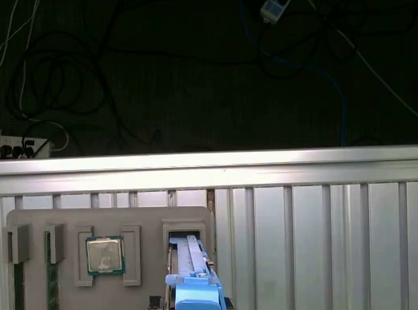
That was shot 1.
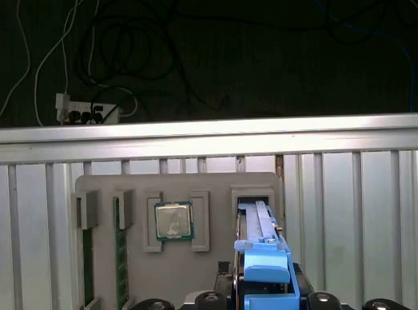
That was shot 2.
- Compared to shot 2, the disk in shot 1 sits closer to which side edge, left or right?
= left
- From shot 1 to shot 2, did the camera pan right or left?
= left
